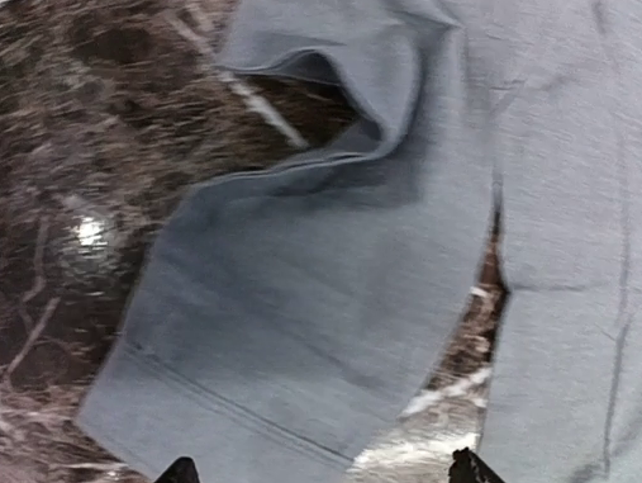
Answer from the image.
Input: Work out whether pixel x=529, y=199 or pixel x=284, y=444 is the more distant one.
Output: Pixel x=529, y=199
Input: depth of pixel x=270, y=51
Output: 180 millimeters
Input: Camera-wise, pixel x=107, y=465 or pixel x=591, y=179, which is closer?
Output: Pixel x=107, y=465
